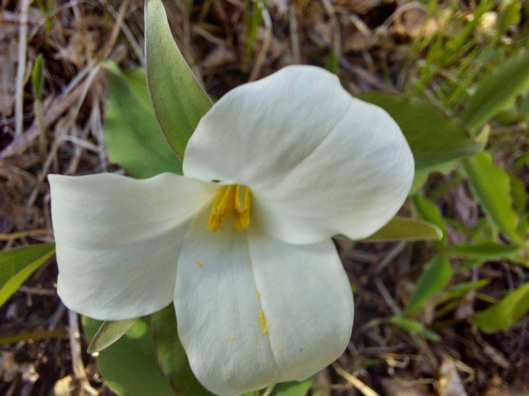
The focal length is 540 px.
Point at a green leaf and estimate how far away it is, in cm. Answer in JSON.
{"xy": [426, 131], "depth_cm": 15.4}
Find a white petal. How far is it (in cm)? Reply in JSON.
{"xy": [306, 154], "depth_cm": 11.2}
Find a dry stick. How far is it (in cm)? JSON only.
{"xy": [60, 139], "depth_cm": 18.3}
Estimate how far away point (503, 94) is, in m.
0.18
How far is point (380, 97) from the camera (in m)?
0.15
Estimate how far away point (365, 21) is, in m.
0.25
